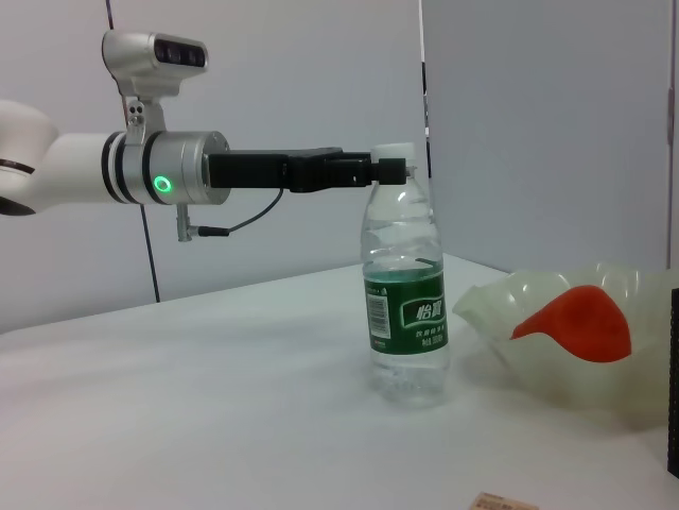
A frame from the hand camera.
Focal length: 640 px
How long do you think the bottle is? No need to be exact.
19 cm.
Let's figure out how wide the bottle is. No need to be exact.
6 cm.
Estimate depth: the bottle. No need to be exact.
46 cm.
